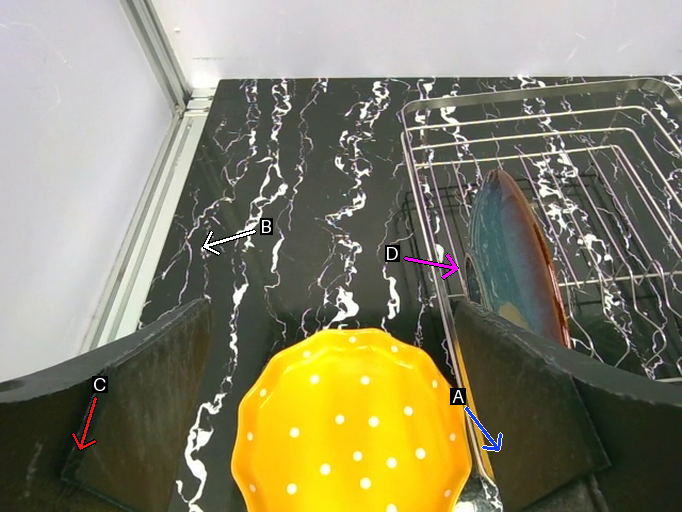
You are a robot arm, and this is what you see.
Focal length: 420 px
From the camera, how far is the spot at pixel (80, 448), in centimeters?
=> 7 cm
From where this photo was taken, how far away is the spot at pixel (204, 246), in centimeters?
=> 52 cm
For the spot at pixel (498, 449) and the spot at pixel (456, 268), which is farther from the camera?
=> The spot at pixel (456, 268)
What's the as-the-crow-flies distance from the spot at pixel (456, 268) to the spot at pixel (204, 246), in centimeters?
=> 31 cm
